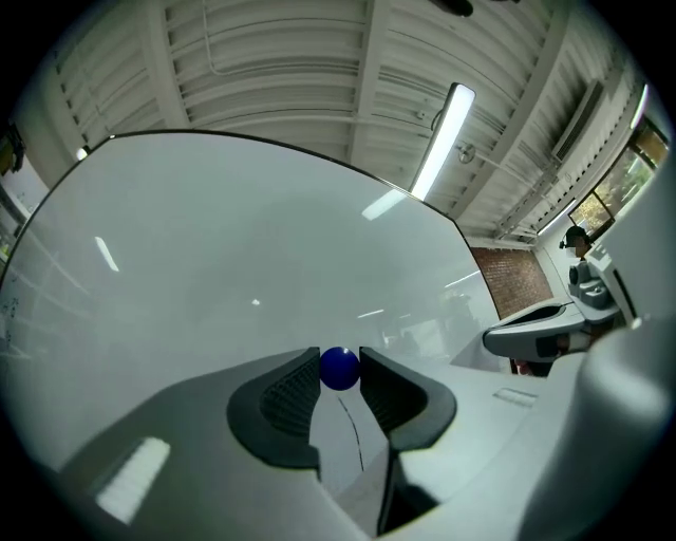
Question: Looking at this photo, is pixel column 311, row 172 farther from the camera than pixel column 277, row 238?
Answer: Yep.

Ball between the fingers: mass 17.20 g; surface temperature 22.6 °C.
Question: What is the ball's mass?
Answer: The ball's mass is 17.20 g.

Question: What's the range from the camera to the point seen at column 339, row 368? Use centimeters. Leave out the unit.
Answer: 9.3

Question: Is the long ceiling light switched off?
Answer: No, the long ceiling light is on.

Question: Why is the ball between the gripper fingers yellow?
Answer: The ball between the gripper fingers is blue, not yellow.

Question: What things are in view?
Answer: Blue ball, black gripper fingers, whiteboard, ceiling light, windows, brick wall, robot arm

